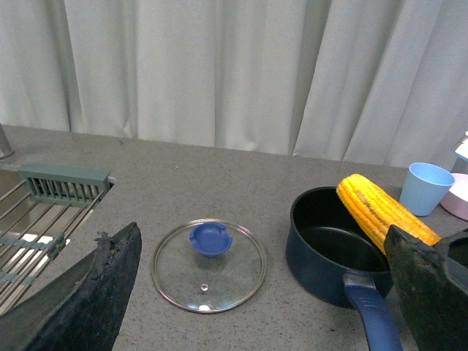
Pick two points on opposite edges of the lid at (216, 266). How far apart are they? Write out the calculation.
Real span ≈ 16.9 cm
Edges: (151, 266), (266, 266)
Apparent span = 266 − 151 = 115 px
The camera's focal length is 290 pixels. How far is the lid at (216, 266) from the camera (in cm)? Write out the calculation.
Distance = focal length × real span / apparent span = 290 × 16.9 / 115 = 42.6 cm
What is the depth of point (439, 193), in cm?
51.8
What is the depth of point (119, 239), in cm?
8.6
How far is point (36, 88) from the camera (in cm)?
71.2
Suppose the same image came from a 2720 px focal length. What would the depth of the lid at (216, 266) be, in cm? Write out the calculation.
Distance = focal length × real span / apparent span = 2720 × 16.9 / 115 = 399.7 cm
